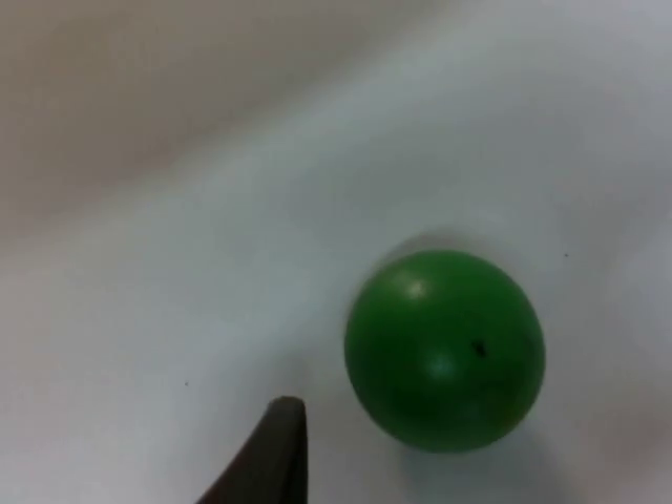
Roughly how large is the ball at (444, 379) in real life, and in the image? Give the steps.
Actual size ≈ 4.3 cm
Edge pixels: (444, 250), (444, 453)
Size in the image = 453 - 250 = 203 px
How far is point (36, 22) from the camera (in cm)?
16.7
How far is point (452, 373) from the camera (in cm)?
12.2
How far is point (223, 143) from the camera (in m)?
0.17
